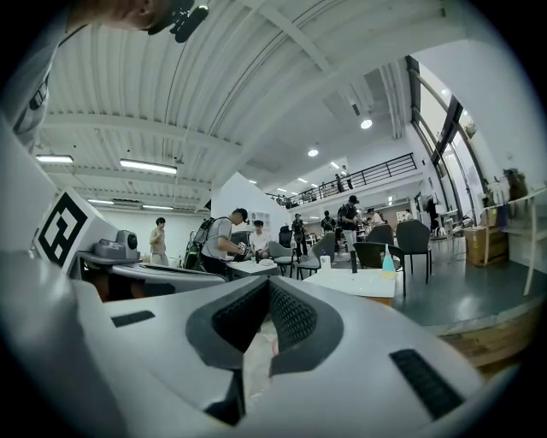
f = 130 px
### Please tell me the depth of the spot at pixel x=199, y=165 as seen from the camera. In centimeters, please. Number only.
266.4

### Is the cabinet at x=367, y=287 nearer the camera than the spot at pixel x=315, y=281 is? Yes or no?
Yes

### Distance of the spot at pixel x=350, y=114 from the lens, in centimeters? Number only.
410.0

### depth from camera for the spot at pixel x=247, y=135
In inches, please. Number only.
79.6

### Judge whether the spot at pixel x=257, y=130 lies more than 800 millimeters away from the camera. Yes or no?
Yes

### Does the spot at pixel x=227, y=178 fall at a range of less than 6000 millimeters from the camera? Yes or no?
Yes

